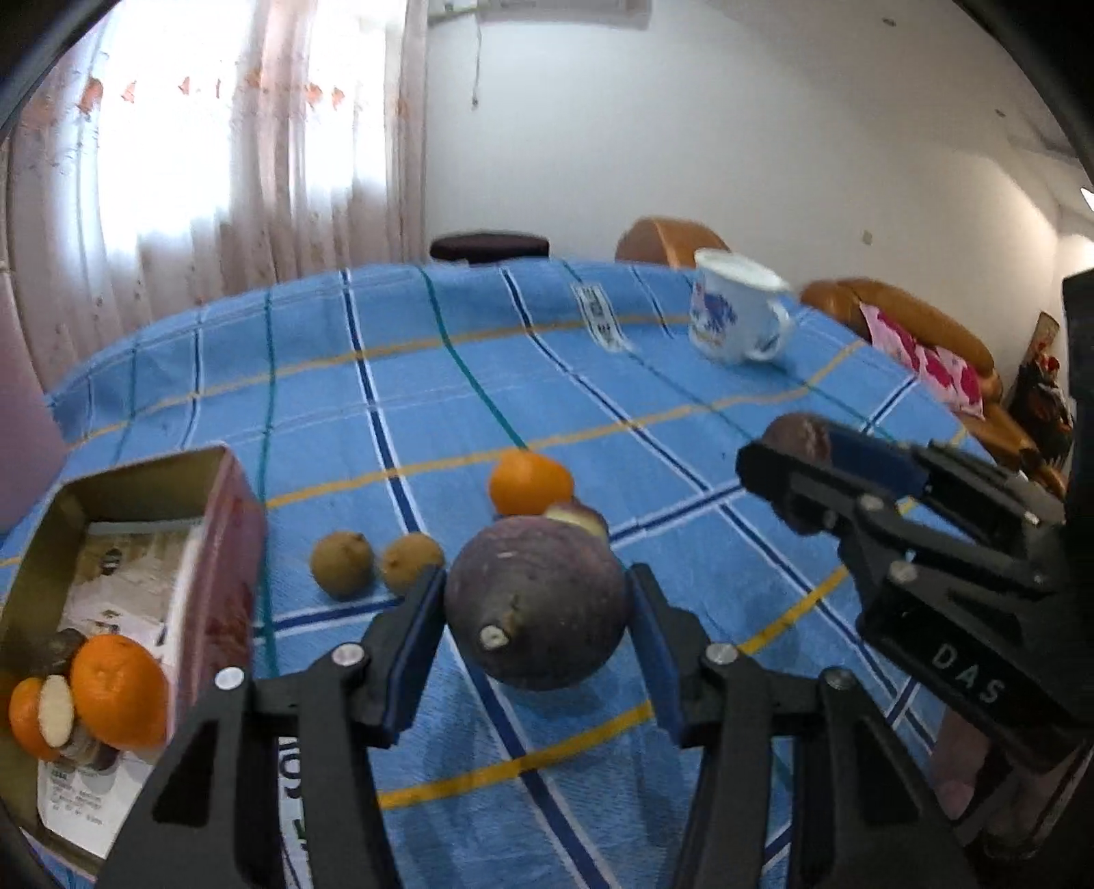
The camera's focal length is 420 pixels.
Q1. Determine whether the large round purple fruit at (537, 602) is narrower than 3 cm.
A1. no

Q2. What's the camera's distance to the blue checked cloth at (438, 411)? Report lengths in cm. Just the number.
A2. 27.1

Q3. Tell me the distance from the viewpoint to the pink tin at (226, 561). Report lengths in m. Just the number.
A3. 0.130

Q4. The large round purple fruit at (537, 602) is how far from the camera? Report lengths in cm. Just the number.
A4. 9.2

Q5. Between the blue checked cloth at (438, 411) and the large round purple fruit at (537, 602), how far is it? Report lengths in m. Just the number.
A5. 0.202

